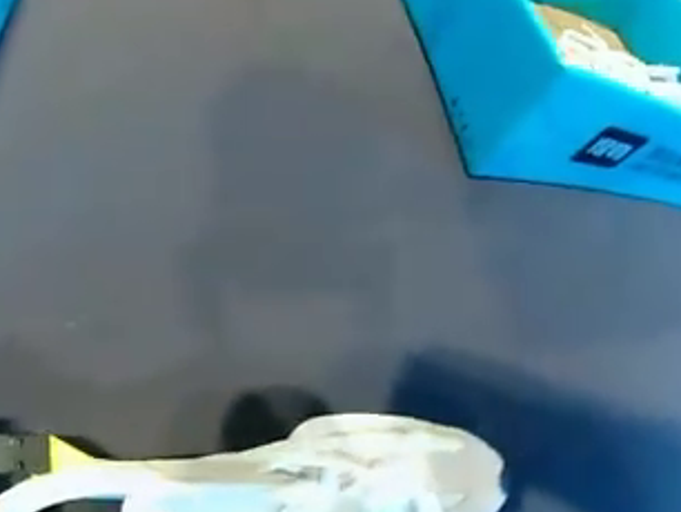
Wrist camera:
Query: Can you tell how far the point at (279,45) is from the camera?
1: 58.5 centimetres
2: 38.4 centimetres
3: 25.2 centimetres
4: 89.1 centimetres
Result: 2
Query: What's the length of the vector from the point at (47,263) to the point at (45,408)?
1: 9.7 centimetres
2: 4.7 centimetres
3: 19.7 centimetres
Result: 1
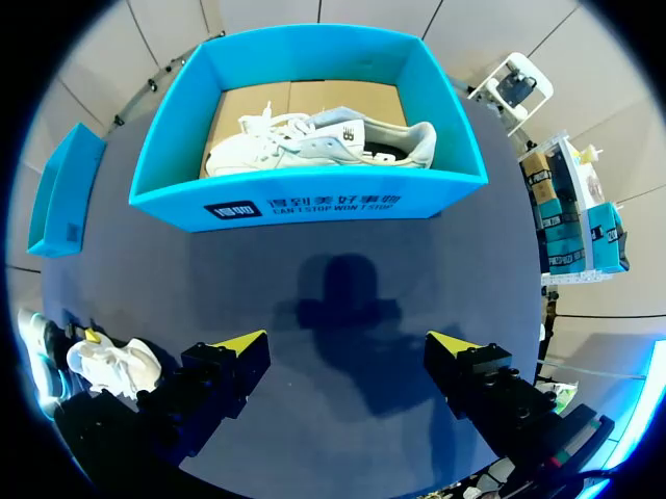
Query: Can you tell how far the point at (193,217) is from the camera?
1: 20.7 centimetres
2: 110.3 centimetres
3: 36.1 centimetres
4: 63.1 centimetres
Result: 1
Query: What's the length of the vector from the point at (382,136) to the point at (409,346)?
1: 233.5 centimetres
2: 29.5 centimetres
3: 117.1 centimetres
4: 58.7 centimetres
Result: 2
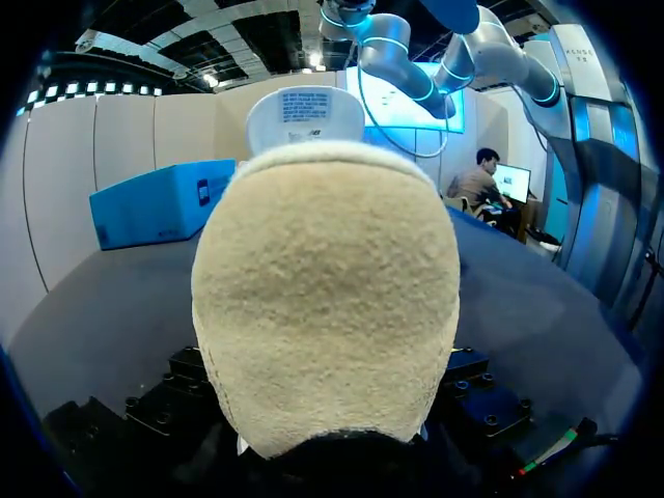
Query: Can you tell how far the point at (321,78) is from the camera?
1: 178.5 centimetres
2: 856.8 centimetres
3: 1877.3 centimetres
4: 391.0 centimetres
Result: 1
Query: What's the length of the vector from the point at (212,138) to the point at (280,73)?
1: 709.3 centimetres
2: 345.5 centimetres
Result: 2
